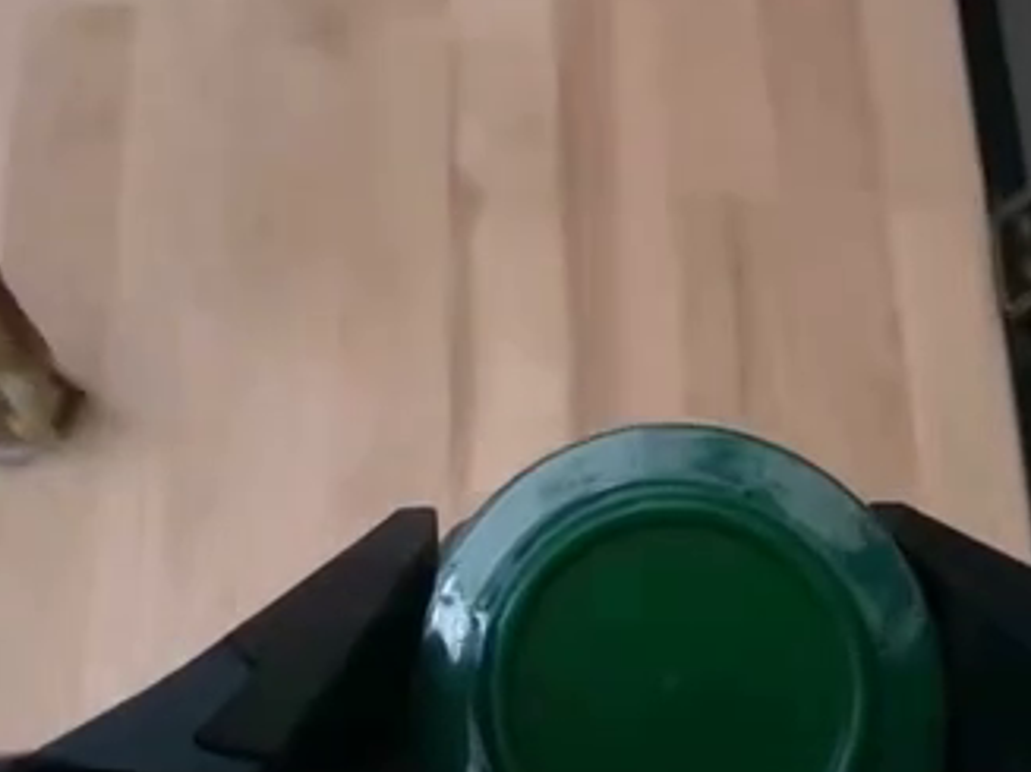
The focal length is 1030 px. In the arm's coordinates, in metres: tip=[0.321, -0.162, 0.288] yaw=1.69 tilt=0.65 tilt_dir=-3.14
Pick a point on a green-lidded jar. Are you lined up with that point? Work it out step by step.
Green-lidded jar: at (682, 679)
Going straight down, the gripper lands at: (641, 567)
Gap right in the image ~ -0.002 m
Gap up in the image ~ -0.013 m
Image right, in the arm's axes = (cos(yaw), sin(yaw)) = (cos(1.69), sin(1.69)) = (-0.119, 0.993)
Image up, in the arm's axes = (-sin(yaw), cos(yaw)) = (-0.993, -0.119)
Move = gap right * image right + gap up * image up = -0.002 * (-0.119, 0.993) + (-0.013) * (-0.993, -0.119) = (0.013, 0.000) m
New position = tip + move = (0.321, -0.162) + (0.013, 0.000) = (0.334, -0.162) m
Distance to move = sqrt(0.013**2 + 0.000**2) = 0.013 m
Lined up (within 0.02 m)? 0.013 < 0.02, so yes
